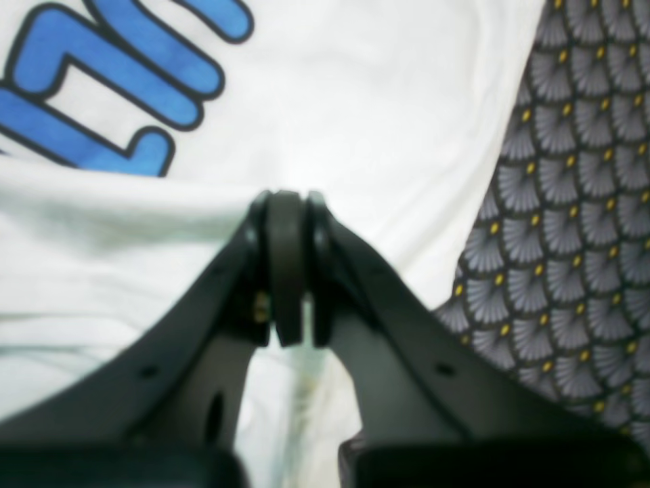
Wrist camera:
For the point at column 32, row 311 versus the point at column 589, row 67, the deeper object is the point at column 589, row 67.
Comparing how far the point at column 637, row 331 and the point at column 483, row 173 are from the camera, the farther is the point at column 637, row 331.
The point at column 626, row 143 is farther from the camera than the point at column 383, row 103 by 51mm.
